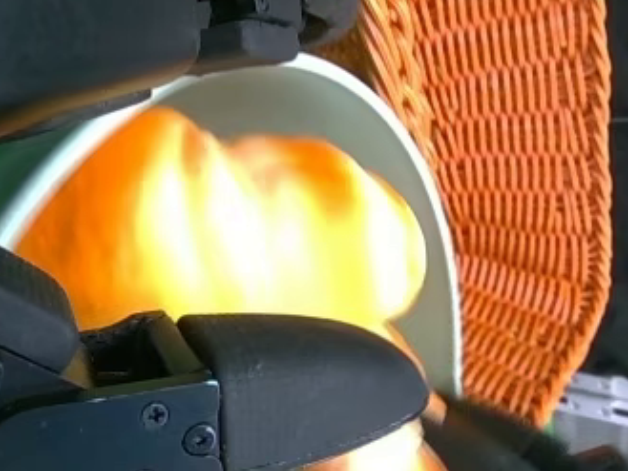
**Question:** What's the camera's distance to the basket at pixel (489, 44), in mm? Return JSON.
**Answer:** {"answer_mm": 386}

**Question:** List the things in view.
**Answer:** In view are black gripper parts, a pale round-rimmed dish or container, a blurry bright yellow-orange lumpy object, and an orange wicker basket.

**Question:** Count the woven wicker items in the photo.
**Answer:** There is one woven wicker item.

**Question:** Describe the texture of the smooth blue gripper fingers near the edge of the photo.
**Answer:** The gripper fingers are black rather than blue, and they have a matte, finely textured surface.

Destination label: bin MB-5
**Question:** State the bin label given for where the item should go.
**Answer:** The item should go to bin MB-5.

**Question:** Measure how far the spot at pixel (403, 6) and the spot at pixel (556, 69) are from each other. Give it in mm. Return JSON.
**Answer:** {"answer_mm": 182}

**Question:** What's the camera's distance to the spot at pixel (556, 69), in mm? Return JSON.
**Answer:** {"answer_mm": 383}

